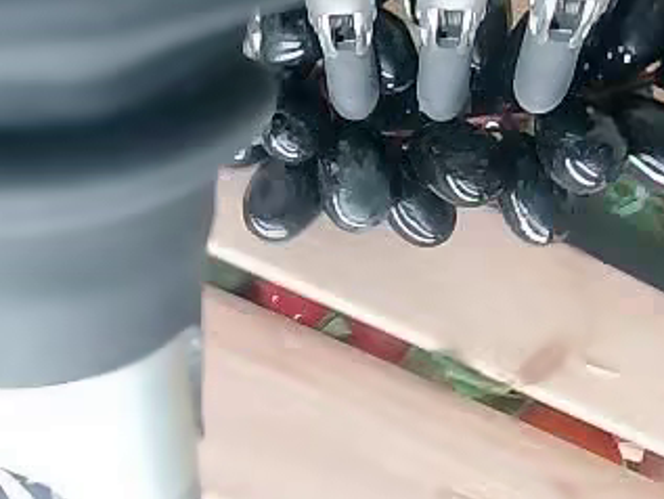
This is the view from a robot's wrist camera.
**Question:** Please tell me the depth of point 17,449 as seen from the camera. Tell me briefly.
**Answer:** I'd estimate 8.7 centimeters.

**Question:** Can you tell how far point 302,105 is from the camera? Tell me briefly.
**Answer:** Around 18.2 centimeters.

**Question:** Next, the distance between point 189,286 and point 306,183. Tell me briefly.
**Answer:** About 11.5 centimeters apart.

**Question:** Point 541,57 — depth? Tell me briefly.
**Answer:** 14.9 centimeters, roughly.

**Question:** Can you measure point 82,376 to point 17,449? Tell me briefly.
**Answer:** My estimate is 1.8 centimeters.

**Question:** How far is point 541,57 from point 302,105? Tell me briefly.
**Answer:** Close to 6.4 centimeters.

**Question:** How far into the scene is point 72,372, counting from the camera? Tell me briefly.
**Answer:** Its depth is about 7.7 centimeters.

